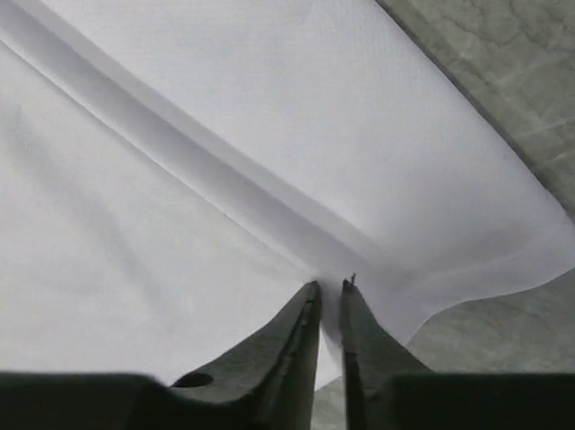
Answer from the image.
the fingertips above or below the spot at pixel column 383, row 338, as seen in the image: above
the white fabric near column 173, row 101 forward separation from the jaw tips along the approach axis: 4.5 centimetres
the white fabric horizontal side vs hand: left
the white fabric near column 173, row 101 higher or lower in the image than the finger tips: higher
